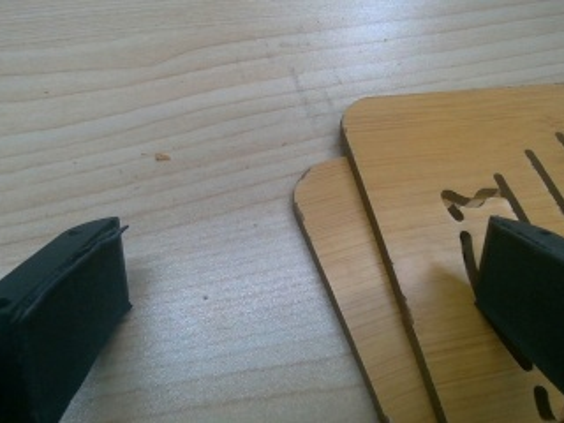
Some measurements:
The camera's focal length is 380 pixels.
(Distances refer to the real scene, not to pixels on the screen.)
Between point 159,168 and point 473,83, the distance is 12 centimetres.
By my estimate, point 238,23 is 15 centimetres from the camera.
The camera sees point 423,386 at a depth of 9 centimetres.
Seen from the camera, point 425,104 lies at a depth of 13 centimetres.
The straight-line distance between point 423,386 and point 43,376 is 8 centimetres.
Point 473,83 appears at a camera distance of 15 centimetres.
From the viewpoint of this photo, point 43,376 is 6 centimetres away.
